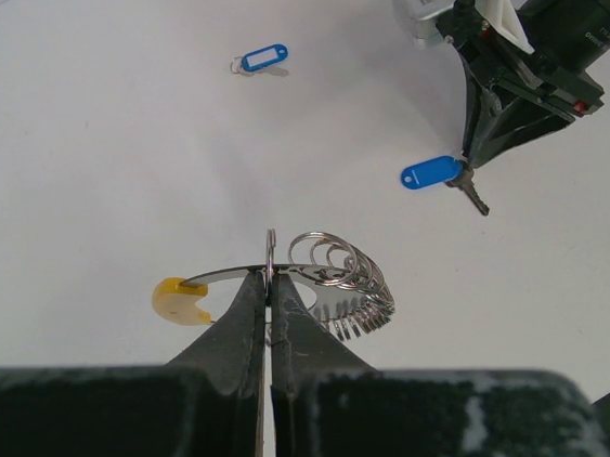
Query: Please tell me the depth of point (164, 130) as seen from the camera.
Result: around 17.9 inches
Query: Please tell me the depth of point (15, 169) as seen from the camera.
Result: around 18.3 inches
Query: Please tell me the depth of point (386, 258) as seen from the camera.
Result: around 14.9 inches
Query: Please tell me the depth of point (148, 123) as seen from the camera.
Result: around 18.2 inches
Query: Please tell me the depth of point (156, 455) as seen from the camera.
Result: around 1.2 inches
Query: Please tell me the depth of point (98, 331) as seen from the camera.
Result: around 15.3 inches
